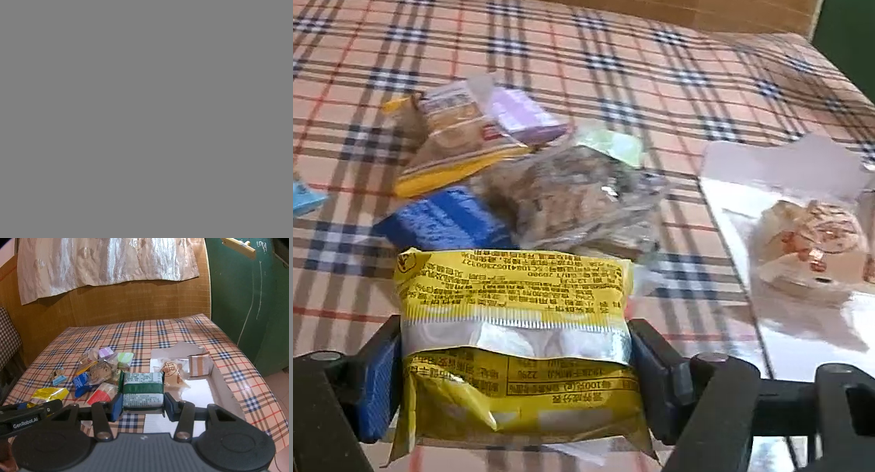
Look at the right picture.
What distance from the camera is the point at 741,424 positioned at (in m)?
0.080

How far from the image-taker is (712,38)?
727 mm

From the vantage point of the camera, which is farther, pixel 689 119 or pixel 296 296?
pixel 689 119

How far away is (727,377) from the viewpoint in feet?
0.314

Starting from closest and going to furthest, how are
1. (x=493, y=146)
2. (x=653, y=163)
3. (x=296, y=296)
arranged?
(x=296, y=296)
(x=493, y=146)
(x=653, y=163)

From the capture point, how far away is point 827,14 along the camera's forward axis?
1021 mm

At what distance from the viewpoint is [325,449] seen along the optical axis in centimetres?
6.7

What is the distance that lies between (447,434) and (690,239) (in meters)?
0.275

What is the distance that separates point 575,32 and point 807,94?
29.6 centimetres

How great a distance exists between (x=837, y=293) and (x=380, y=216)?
27.5cm

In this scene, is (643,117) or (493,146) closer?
(493,146)

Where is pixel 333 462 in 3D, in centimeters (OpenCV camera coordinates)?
(-3.2, 3.0, 6.5)

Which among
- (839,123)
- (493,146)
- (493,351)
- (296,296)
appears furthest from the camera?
(839,123)

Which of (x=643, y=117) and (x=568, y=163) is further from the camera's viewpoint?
(x=643, y=117)

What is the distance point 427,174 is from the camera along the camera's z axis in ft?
1.005

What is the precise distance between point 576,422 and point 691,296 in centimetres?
21.9

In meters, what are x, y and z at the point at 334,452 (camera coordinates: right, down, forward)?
(-0.032, 0.030, 0.067)

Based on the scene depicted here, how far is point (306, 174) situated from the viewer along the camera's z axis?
0.322 metres

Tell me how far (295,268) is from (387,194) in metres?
0.080

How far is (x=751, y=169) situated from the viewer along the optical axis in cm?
42.6

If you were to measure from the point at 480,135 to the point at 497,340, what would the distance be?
0.222m

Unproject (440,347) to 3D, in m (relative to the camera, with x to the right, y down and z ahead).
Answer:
(-0.029, 0.023, 0.111)

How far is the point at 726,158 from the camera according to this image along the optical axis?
426 millimetres
